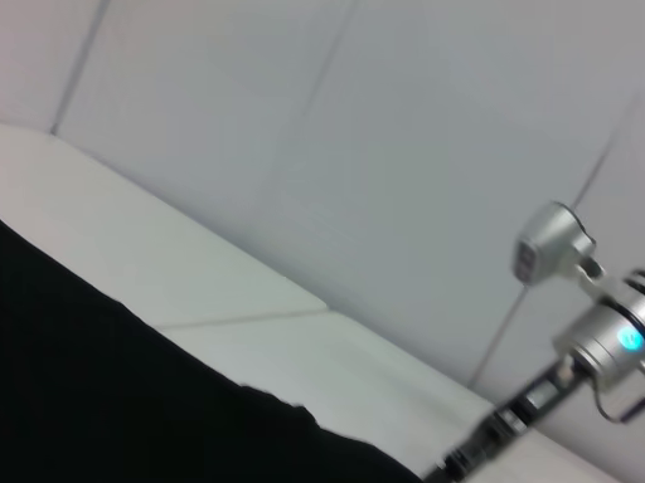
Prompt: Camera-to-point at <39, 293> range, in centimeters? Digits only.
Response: 61

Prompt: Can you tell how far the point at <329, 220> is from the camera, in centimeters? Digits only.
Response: 99

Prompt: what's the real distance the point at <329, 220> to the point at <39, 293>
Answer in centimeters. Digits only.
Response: 46

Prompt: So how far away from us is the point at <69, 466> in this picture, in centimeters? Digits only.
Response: 41

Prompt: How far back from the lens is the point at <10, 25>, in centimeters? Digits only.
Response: 103

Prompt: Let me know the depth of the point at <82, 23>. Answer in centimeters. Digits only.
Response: 111

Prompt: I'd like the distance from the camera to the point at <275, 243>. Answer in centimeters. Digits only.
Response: 103

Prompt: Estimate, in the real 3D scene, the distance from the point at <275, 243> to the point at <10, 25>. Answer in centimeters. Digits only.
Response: 46

